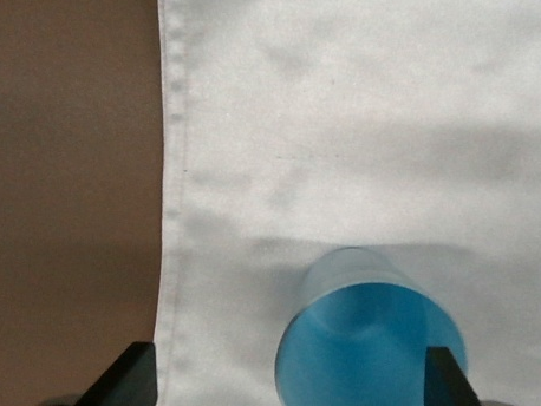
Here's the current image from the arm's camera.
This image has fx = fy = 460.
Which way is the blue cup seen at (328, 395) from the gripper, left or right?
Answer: Right
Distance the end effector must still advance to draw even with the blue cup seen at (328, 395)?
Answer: 0.046 m
